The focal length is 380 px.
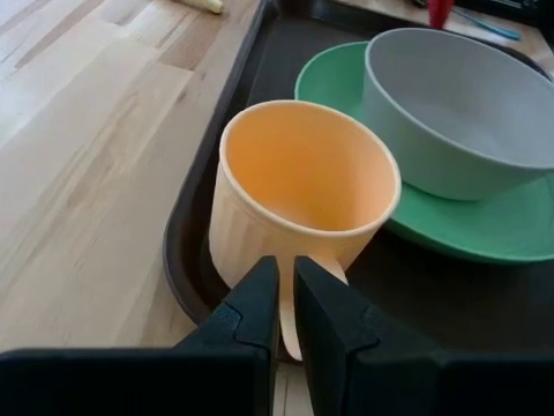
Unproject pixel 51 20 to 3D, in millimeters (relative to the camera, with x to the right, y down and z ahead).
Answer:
(-231, -192, 368)

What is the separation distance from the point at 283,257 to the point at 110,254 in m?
0.122

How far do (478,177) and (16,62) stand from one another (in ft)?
1.268

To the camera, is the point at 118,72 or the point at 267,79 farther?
the point at 267,79

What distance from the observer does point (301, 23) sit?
46.1cm

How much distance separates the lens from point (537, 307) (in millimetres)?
267

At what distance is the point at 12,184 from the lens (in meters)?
0.240

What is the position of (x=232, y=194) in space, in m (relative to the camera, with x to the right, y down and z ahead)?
(-0.019, -0.006, 0.159)

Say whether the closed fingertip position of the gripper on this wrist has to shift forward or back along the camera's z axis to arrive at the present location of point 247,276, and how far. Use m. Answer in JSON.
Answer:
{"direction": "back", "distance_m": 0.019}

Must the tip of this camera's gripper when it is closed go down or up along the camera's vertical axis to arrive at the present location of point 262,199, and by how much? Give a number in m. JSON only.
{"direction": "up", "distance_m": 0.025}

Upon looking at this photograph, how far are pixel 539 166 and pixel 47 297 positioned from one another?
30.7 cm

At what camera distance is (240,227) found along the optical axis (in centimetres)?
16.5

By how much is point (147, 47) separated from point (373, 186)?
29.6cm

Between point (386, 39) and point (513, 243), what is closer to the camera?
point (513, 243)

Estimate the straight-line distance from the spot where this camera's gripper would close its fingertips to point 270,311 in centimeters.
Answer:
3.7

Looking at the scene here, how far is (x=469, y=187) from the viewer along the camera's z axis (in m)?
0.277

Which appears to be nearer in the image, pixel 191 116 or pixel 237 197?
pixel 237 197

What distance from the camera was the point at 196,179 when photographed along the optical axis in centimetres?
24.9

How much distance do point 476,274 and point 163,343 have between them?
219 mm

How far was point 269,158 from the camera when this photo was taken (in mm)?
214

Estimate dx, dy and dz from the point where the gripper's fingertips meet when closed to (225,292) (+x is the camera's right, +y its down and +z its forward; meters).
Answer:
(-0.034, 0.031, 0.111)

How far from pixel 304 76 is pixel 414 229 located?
0.164 meters

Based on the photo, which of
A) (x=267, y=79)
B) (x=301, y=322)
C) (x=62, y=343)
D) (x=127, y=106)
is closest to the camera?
(x=301, y=322)

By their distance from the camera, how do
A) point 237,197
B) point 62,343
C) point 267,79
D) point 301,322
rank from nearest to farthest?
1. point 301,322
2. point 237,197
3. point 62,343
4. point 267,79

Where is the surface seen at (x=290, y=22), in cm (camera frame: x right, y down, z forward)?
(1.6, -22.6, 45.7)

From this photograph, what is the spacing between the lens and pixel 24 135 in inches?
10.53

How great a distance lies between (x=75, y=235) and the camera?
228mm
